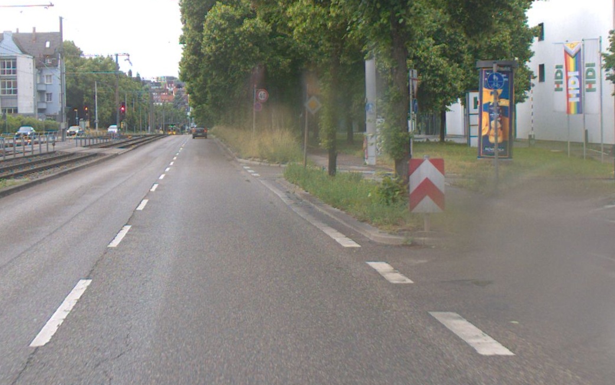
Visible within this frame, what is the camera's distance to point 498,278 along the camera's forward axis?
1023cm

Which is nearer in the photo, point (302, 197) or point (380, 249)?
point (380, 249)

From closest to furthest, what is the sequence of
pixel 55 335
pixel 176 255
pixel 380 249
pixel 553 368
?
pixel 553 368 < pixel 55 335 < pixel 176 255 < pixel 380 249

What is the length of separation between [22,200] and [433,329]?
13.5 meters

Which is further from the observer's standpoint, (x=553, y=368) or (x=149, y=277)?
(x=149, y=277)

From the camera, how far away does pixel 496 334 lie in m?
7.38

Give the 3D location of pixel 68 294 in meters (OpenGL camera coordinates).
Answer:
(-2.18, -0.89, -8.60)

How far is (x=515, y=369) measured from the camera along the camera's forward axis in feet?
20.8

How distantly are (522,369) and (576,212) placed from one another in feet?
39.4

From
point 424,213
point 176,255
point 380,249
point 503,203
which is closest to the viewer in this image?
point 176,255

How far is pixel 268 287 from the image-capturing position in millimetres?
9281

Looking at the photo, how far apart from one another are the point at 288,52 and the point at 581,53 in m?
17.5

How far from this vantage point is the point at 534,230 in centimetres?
1538

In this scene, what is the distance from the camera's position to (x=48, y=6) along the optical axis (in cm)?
3489

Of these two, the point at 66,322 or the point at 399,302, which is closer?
the point at 66,322

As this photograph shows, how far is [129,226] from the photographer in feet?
48.4

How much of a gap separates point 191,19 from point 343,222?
38.6m

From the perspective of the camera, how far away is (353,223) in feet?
51.7

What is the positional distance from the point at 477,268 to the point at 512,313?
2573 mm

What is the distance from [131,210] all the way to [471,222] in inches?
254

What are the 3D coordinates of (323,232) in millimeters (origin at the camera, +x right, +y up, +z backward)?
(228, -563, -14375)

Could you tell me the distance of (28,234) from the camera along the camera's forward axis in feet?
44.0

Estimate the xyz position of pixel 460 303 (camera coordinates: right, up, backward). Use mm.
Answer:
(1356, -935, -8739)
